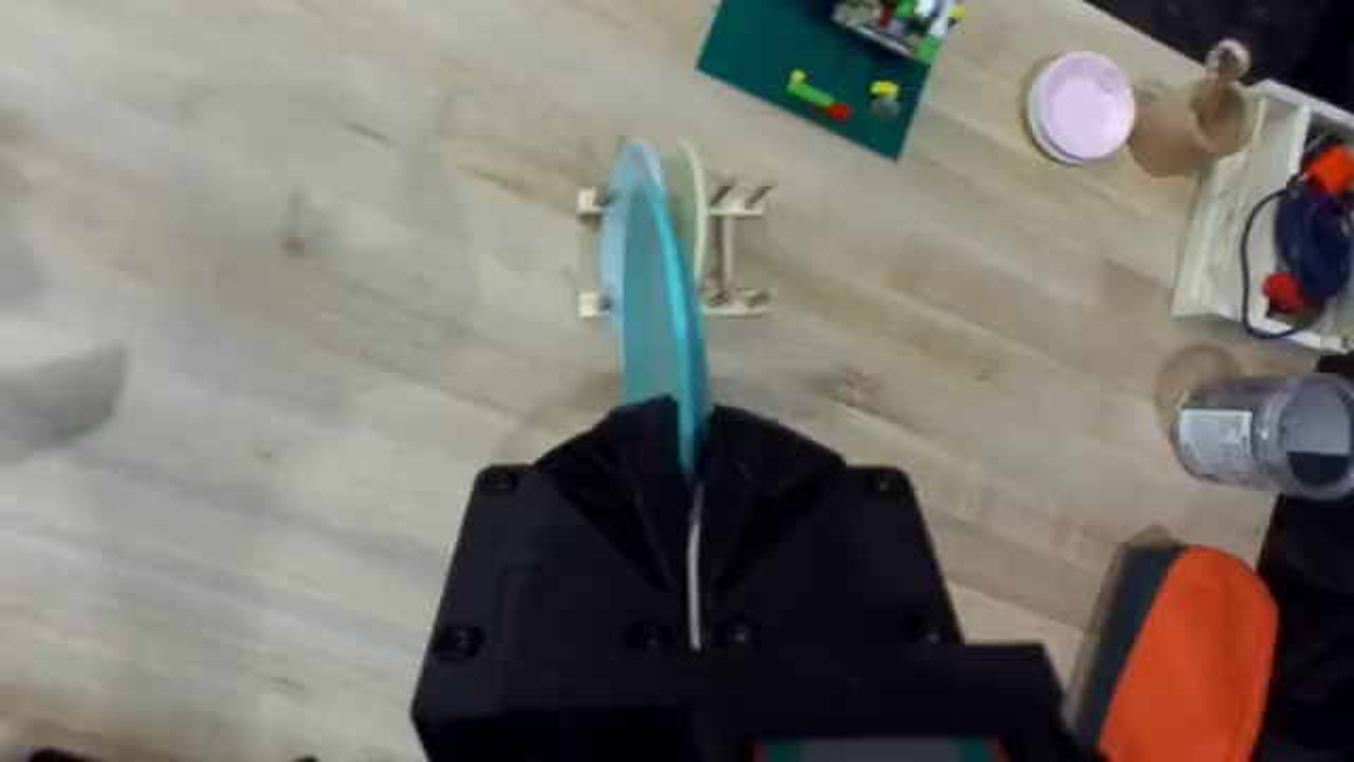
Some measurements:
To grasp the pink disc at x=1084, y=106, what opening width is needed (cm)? 8.0 centimeters
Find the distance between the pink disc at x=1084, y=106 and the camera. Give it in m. 0.583 meters
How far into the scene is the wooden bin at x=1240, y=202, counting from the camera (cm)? 59.2 centimeters
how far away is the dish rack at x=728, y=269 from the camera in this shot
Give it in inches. 20.8 inches
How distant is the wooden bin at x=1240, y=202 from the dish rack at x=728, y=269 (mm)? 406 millimeters
